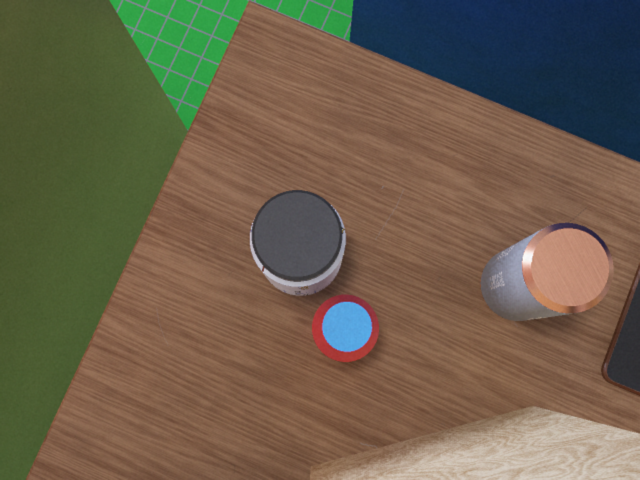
Input: Q: distance between the can at pixel (548, 274) and the bottle at pixel (345, 328)? Use a full sentence.
Output: Measured in 3D, the distance from the can at pixel (548, 274) to the bottle at pixel (345, 328) is 12.4cm.
Input: Q: distance between the jar at pixel (298, 242) and the surface at (531, 424)? Use a full sentence.
Output: Measured in 3D, the distance from the jar at pixel (298, 242) to the surface at (531, 424) is 18.4cm.
Input: Q: distance between the surface at (357, 309) and the surface at (394, 203)? Use a full sentence.
Output: Measured in 3D, the distance from the surface at (357, 309) to the surface at (394, 203) is 13.7cm.
Input: Q: distance between the surface at (19, 416) and the surface at (67, 331)? Use a full sentence.
Output: Measured in 3D, the distance from the surface at (19, 416) to the surface at (67, 331) is 12.7cm.
